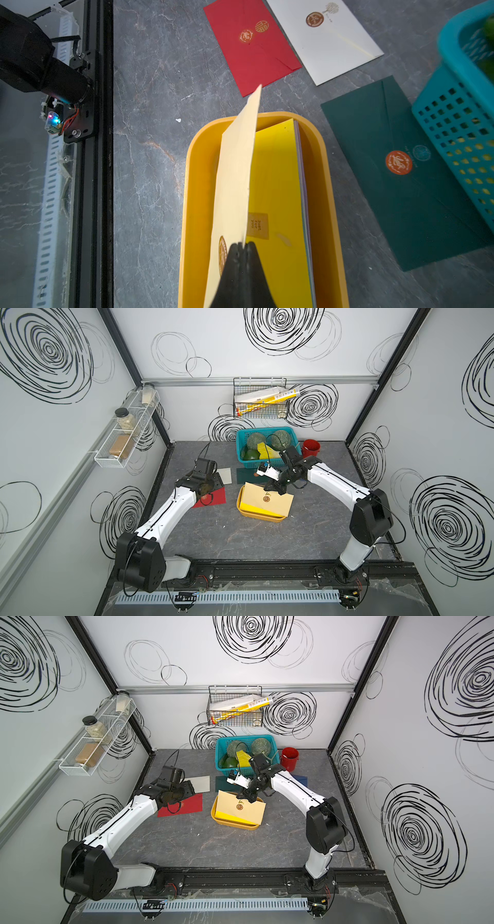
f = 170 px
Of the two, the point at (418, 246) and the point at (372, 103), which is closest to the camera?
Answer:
point at (418, 246)
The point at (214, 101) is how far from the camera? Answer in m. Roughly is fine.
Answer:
0.31
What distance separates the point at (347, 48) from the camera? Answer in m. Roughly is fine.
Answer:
0.28
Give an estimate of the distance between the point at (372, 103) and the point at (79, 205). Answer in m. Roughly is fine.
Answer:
0.51
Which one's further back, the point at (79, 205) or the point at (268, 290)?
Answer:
point at (79, 205)
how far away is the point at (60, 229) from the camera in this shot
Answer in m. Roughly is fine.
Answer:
0.30
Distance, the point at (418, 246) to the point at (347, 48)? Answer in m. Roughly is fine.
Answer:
0.27
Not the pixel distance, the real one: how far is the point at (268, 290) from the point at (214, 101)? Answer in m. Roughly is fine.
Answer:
0.28
